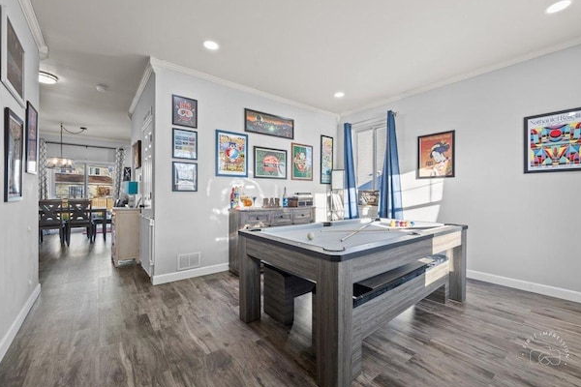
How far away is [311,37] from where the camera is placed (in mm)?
2746

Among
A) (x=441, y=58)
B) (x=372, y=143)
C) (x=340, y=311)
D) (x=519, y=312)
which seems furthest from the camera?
(x=372, y=143)

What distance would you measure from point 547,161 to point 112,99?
6.51 m

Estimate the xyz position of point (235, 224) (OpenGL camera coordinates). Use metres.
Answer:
(-0.77, -0.44, -3.66)

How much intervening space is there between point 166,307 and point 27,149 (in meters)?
1.96

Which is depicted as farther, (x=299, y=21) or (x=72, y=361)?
(x=299, y=21)

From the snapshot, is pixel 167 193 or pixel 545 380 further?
pixel 167 193

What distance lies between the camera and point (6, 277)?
1.86m

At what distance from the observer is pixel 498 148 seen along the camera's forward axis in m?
3.27

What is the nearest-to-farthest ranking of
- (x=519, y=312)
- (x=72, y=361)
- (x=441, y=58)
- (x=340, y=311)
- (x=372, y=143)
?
(x=340, y=311), (x=72, y=361), (x=519, y=312), (x=441, y=58), (x=372, y=143)

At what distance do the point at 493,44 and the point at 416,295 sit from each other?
2822 mm

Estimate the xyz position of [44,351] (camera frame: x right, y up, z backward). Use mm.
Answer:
(-1736, -1116, -1821)

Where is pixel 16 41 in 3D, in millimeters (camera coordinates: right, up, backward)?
(-2225, 1240, -2127)

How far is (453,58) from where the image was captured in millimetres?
3143

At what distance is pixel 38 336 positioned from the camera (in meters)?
2.01

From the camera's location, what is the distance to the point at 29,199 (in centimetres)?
251

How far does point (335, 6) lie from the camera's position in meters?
2.30

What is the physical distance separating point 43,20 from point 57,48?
0.62 m

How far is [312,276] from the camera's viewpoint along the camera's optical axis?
5.25 ft

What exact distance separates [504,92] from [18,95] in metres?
5.02

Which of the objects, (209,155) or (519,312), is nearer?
(519,312)

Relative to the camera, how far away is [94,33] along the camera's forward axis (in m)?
2.72

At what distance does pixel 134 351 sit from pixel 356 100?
14.8 ft
